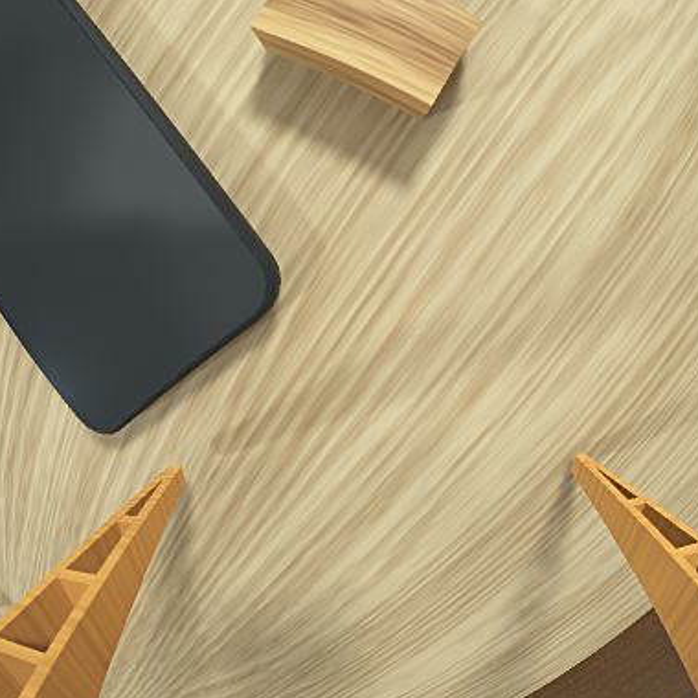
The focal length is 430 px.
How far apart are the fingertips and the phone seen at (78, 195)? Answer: approx. 10.4 centimetres
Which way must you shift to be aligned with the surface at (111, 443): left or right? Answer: left
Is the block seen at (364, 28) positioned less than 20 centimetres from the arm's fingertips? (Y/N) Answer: Y
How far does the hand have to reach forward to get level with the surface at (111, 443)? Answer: approx. 0.9 centimetres
